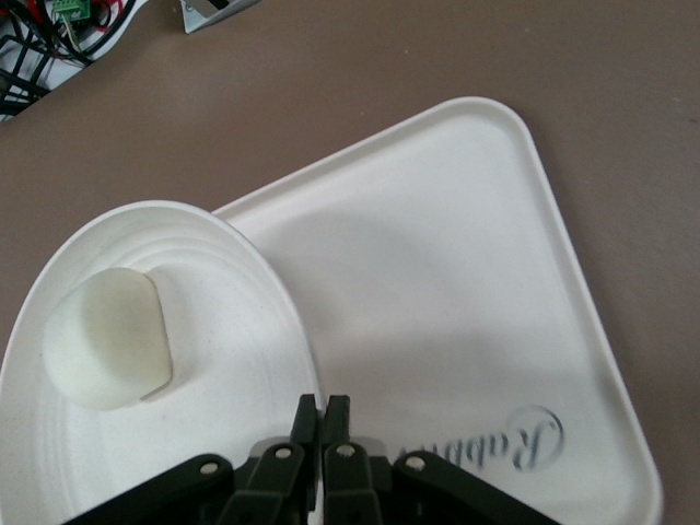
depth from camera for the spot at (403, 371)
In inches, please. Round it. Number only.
9

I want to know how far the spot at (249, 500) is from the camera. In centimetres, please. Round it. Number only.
9

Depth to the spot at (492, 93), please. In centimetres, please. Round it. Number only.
22

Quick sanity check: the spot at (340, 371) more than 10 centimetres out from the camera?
yep

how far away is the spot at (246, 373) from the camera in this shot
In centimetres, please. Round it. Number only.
20

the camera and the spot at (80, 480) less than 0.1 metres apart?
nope

